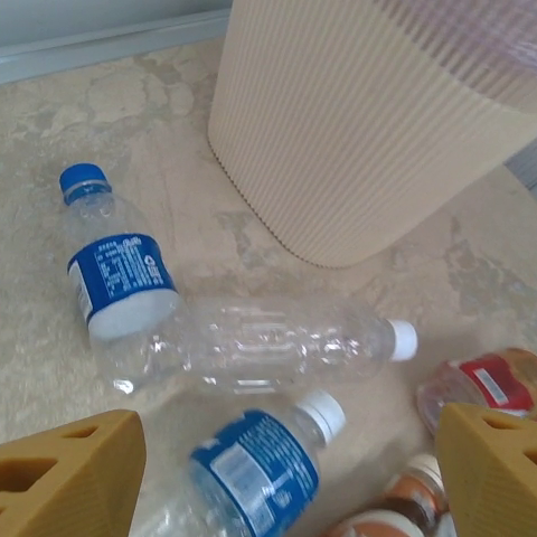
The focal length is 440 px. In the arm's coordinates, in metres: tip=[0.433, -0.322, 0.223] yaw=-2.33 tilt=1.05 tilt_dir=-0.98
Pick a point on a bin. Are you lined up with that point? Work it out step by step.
Bin: pixel (377, 123)
Going straight down, the gripper lands at: (163, 493)
Error right in the picture ≈ 0.069 m
Error up in the picture ≈ 0.170 m
Picture right, in the arm's axes = (cos(yaw), sin(yaw)) = (cos(-2.33), sin(-2.33)) = (-0.688, -0.725)
Picture up, in the arm's axes = (-sin(yaw), cos(yaw)) = (0.725, -0.688)
Move = error right · picture right + error up · picture up = 0.069 · (-0.688, -0.725) + 0.170 · (0.725, -0.688) = (0.076, -0.167) m
Goal = tip + move = (0.433, -0.322) + (0.076, -0.167) = (0.509, -0.489) m
Distance to move = √(0.076² + (-0.167)²) = 0.183 m
Lined up (within 0.02 m)? 0.183 ≥ 0.02, so no
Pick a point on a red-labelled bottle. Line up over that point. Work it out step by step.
Red-labelled bottle: pixel (489, 385)
Going straight down, the gripper lands at: (163, 493)
Error right in the picture ≈ 0.203 m
Error up in the picture ≈ 0.068 m
Picture right, in the arm's axes = (cos(yaw), sin(yaw)) = (cos(-2.33), sin(-2.33)) = (-0.688, -0.725)
Picture up, in the arm's axes = (-sin(yaw), cos(yaw)) = (0.725, -0.688)
Move = error right · picture right + error up · picture up = 0.203 · (-0.688, -0.725) + 0.068 · (0.725, -0.688) = (-0.090, -0.194) m
Goal = tip + move = (0.433, -0.322) + (-0.090, -0.194) = (0.343, -0.516) m
Distance to move = √((-0.090)² + (-0.194)²) = 0.214 m
Lined up before moving (within 0.02 m)? 0.214 ≥ 0.02, so no
